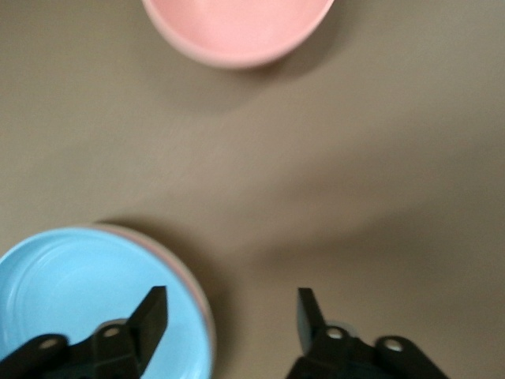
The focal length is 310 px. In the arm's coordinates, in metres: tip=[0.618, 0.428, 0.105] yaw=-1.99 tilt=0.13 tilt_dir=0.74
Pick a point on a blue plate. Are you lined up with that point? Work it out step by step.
Blue plate: at (80, 300)
Where the gripper would land: (254, 250)
Gap right in the picture ≈ -0.159 m
Gap up in the picture ≈ -0.046 m
Picture right, in the arm's axes = (cos(yaw), sin(yaw)) = (cos(-1.99), sin(-1.99)) = (-0.407, -0.913)
Picture up, in the arm's axes = (-sin(yaw), cos(yaw)) = (0.913, -0.407)
Move = gap right × picture right + gap up × picture up = -0.159 × (-0.407, -0.913) + (-0.046) × (0.913, -0.407) = (0.023, 0.164) m
Goal = tip + move = (0.618, 0.428) + (0.023, 0.164) = (0.641, 0.592) m
Length of the move = √(0.023² + 0.164²) = 0.166 m
Lined up (within 0.02 m)? 0.166 ≥ 0.02, so no
